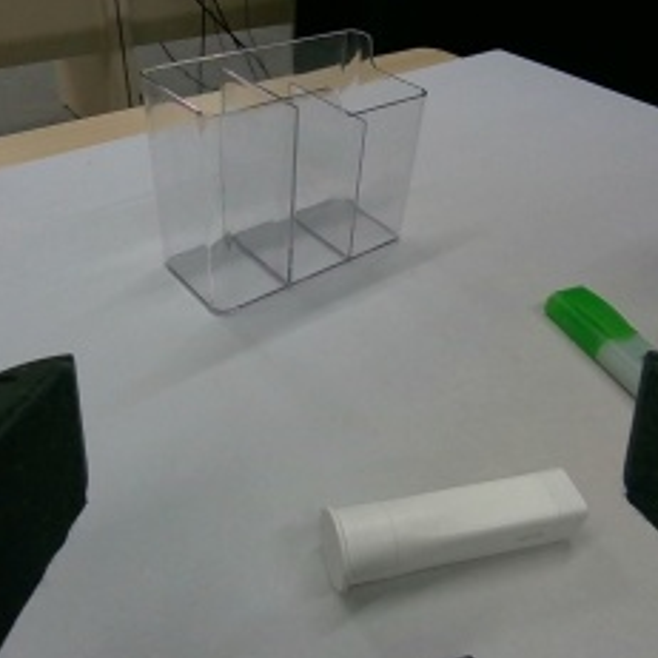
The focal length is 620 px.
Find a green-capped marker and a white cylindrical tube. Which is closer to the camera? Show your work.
Green-capped marker: at (582, 314), depth ≈ 29.8 cm
White cylindrical tube: at (388, 539), depth ≈ 19.5 cm
Compare the depths: 19.5 < 29.8
Answer: white cylindrical tube
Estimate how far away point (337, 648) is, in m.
0.190
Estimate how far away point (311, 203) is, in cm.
29.6
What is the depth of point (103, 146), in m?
0.439
